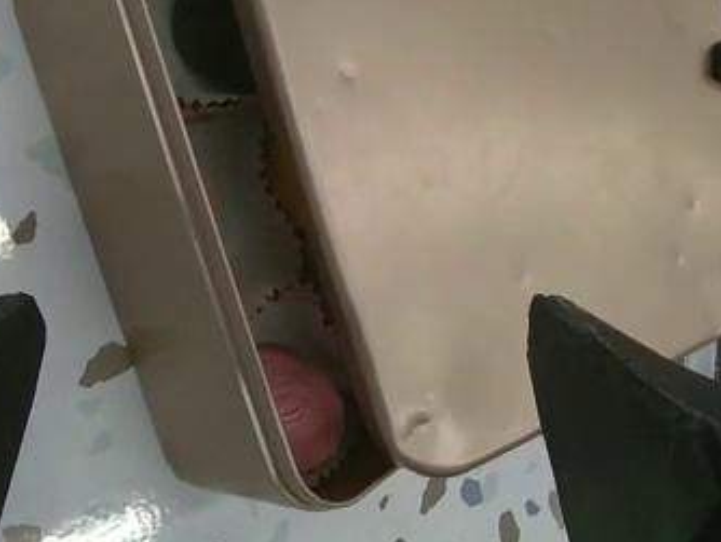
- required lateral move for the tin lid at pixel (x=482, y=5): Right
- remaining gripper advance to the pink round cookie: 0.040 m
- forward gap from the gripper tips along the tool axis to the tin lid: 0.122 m
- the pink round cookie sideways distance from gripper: 0.003 m to the right
